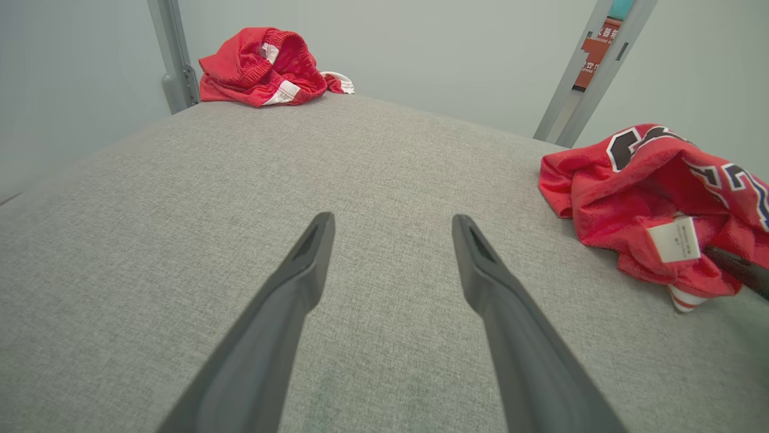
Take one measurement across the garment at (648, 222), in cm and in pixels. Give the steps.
Real span: about 10.0 cm
Edge pixels: (618, 267), (700, 149)
Span in the image = sqrt((700 - 618)^2 + (267 - 149)^2) = 144 px
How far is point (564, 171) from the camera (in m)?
0.287
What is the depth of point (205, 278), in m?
0.186
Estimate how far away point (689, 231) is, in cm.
18.5
